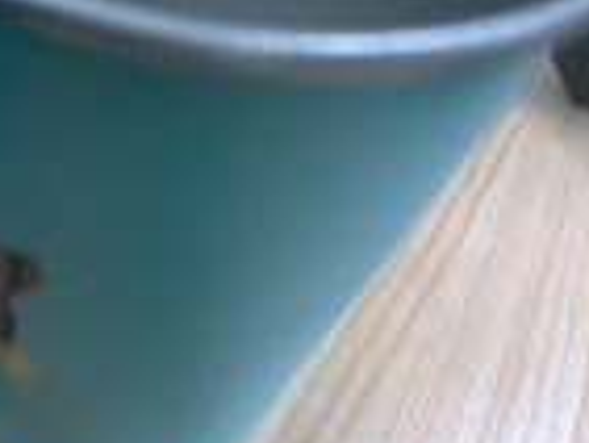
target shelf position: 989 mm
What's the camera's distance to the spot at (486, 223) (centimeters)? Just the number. 21.2
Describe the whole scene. A teal container with a grey metallic-looking rim fills most of the view, with part of a brown and yellow design at the left edge. Beside it is a pale surface with wood grain, and a dark object is partly visible at the upper right. The image is blurry.
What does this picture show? It is a blurry close-up of a teal container with a silvery rim on a light wood-grain surface.
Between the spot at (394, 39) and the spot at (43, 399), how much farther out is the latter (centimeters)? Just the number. 5.3
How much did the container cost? The photo can't show that.
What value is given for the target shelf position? The target shelf position is 989 mm.
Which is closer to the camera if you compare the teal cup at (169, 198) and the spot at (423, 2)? teal cup at (169, 198)
